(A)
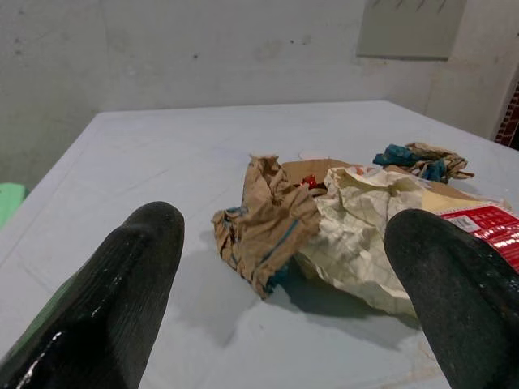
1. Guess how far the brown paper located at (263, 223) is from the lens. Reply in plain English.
The picture puts the brown paper located at (263, 223) at a depth of 21.4 centimetres.
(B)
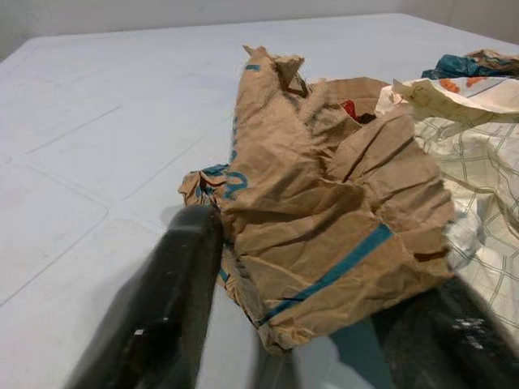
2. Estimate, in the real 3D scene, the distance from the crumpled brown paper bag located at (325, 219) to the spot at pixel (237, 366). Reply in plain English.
The crumpled brown paper bag located at (325, 219) and the spot at pixel (237, 366) sit about 7.4 centimetres from each other.
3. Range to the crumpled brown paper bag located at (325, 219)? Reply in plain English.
In this image, the depth of the crumpled brown paper bag located at (325, 219) is roughly 7.7 centimetres.
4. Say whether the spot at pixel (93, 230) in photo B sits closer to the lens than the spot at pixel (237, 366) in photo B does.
No.
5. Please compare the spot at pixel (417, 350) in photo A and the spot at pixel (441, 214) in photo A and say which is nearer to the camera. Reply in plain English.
Measured from the camera, the closer of the spot at pixel (417, 350) in photo A and the spot at pixel (441, 214) in photo A is the spot at pixel (417, 350) in photo A.
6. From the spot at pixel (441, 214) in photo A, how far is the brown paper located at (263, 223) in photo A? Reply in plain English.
Measured point to point, the spot at pixel (441, 214) in photo A and the brown paper located at (263, 223) in photo A are 17.7 centimetres apart.
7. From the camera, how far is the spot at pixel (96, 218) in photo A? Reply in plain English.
The spot at pixel (96, 218) in photo A appears at a camera distance of 35.3 centimetres.
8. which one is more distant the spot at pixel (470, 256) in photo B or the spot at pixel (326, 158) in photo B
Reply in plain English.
For the spot at pixel (470, 256) in photo B versus the spot at pixel (326, 158) in photo B, the deeper object is the spot at pixel (470, 256) in photo B.
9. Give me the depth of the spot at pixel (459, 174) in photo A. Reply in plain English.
The camera is separated from the spot at pixel (459, 174) in photo A by 39.6 centimetres.
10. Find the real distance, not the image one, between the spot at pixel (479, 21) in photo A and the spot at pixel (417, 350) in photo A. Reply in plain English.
Going straight from the spot at pixel (479, 21) in photo A to the spot at pixel (417, 350) in photo A covers 102.7 centimetres.
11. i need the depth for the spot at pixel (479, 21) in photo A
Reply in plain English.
The depth of the spot at pixel (479, 21) in photo A is 89.5 centimetres.
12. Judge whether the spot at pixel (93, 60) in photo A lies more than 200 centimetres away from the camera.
No.
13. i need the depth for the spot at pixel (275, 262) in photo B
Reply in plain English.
Relative to the camera, the spot at pixel (275, 262) in photo B sits at a depth of 8.3 centimetres.
